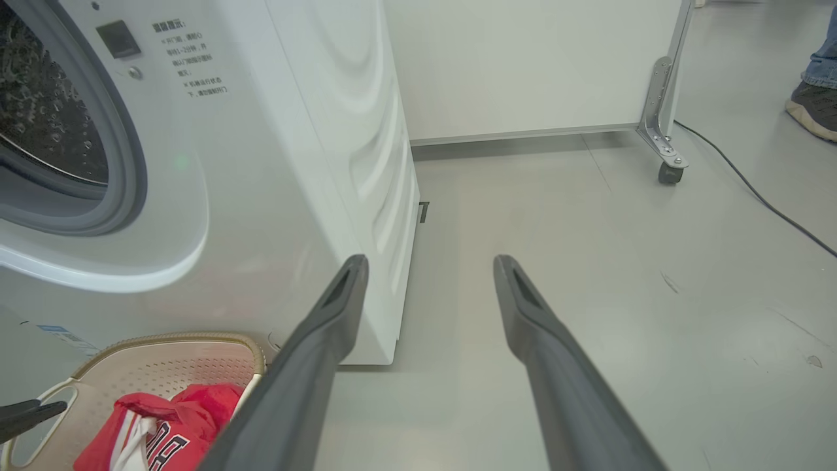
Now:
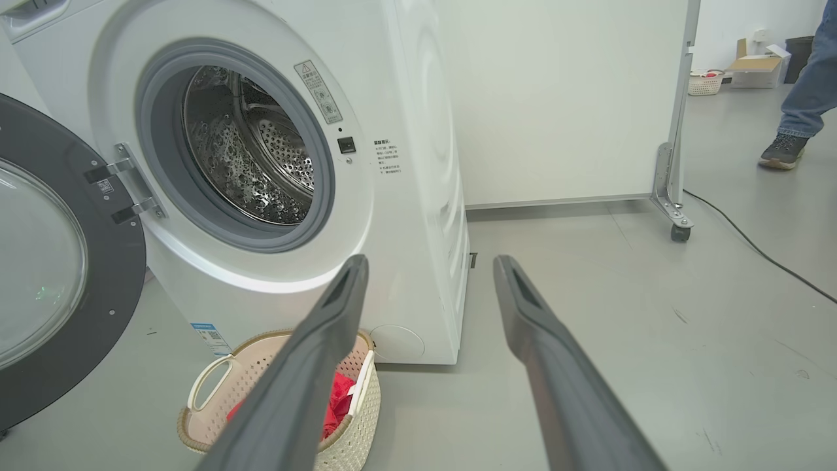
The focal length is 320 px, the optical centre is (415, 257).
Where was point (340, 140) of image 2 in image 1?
[103, 29]
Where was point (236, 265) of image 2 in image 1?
[52, 254]
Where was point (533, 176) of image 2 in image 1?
[497, 100]
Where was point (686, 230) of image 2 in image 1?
[679, 171]
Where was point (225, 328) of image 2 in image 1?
[81, 331]
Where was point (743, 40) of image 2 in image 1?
out of view
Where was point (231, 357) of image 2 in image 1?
[74, 381]
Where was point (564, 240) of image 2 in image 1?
[533, 184]
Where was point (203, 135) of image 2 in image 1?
out of view
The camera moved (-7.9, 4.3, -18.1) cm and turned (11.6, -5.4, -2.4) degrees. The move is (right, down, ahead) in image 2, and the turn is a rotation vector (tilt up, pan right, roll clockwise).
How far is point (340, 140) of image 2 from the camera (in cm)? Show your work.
Match in image 1: (103, 29)
Lens distortion: too large to triangulate
Depth: about 42.7 cm
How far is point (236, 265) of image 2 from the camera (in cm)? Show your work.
Match in image 1: (52, 254)
Lens distortion: too large to triangulate
Depth: about 59.3 cm
